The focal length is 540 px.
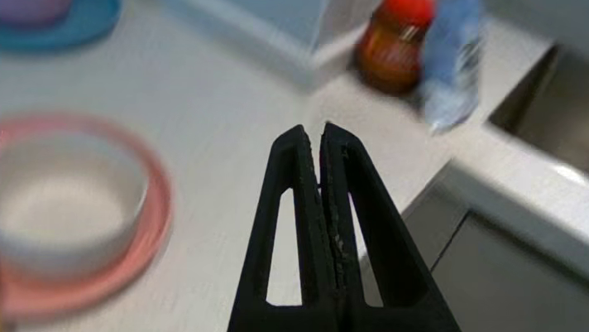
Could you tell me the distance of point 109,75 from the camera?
55.7 cm

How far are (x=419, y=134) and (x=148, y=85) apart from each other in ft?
0.988

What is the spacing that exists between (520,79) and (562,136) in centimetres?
26.4

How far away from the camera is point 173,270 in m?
0.404

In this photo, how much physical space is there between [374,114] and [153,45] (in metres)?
0.269

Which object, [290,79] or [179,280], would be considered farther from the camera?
[290,79]

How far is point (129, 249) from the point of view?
0.377 meters

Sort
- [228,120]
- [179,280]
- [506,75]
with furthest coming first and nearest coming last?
1. [506,75]
2. [228,120]
3. [179,280]

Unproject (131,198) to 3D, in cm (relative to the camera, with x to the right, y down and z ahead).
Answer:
(-12.2, 2.4, 39.2)

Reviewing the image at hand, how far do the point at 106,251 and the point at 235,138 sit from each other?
209 millimetres

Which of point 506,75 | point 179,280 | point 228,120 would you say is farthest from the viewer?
point 506,75

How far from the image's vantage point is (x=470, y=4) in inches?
21.81

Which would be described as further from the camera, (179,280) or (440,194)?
(440,194)

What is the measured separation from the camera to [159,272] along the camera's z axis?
1.311 ft

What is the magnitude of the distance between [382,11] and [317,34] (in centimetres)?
8.1

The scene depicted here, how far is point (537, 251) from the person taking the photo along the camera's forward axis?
59.3 centimetres

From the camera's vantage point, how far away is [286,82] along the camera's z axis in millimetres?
620

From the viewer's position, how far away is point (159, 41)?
626mm

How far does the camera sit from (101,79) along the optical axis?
0.549 meters

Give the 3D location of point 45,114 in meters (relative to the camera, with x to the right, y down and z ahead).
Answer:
(-0.220, -0.045, 0.459)

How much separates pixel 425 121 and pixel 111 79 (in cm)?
35.1

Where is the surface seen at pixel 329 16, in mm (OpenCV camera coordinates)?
(35, -160, 573)

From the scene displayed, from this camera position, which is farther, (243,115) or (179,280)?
(243,115)
